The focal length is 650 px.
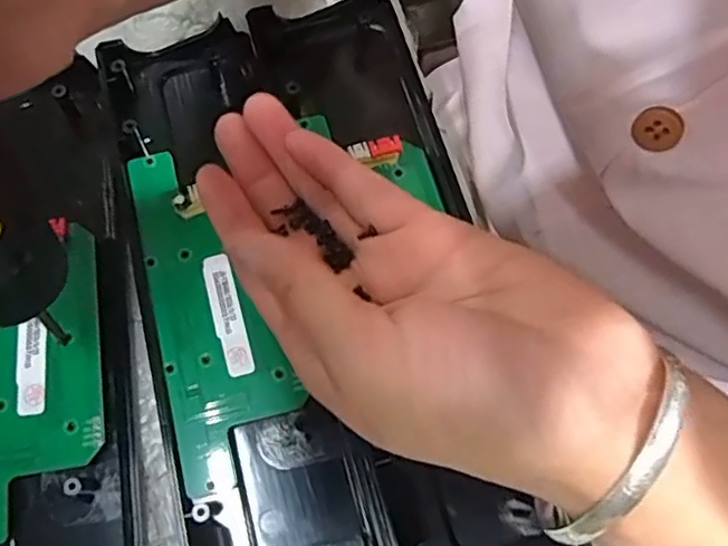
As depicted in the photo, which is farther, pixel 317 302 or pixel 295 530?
pixel 295 530

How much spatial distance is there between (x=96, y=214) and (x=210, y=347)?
8.2cm

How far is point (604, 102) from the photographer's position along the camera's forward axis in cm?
18.0

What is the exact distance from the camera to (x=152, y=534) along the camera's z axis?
234 millimetres

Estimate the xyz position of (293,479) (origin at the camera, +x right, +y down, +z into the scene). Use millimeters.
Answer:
(-27, 77, 242)

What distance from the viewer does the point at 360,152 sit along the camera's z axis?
27.1cm

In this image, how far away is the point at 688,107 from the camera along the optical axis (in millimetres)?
165

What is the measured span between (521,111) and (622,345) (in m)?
0.14

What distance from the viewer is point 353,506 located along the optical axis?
24.0 centimetres

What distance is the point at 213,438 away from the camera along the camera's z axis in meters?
0.24

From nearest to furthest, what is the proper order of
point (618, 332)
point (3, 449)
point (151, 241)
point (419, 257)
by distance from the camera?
point (618, 332)
point (419, 257)
point (3, 449)
point (151, 241)

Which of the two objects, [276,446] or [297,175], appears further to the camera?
[276,446]

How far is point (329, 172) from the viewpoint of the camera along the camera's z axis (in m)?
0.21

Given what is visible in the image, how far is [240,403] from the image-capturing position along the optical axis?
0.24 metres

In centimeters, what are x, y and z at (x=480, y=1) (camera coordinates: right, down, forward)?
(5.9, -14.0, 34.3)

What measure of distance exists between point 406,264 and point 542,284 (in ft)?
0.13

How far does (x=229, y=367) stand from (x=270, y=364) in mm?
16

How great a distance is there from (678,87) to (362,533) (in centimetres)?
17.3

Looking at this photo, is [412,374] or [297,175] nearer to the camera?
[412,374]

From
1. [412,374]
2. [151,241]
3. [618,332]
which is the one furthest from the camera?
[151,241]

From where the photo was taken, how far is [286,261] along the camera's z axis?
0.18 m

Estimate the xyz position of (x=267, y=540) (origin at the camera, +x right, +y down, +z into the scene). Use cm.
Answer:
(-3.6, 9.7, 23.5)

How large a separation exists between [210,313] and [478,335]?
0.13 m
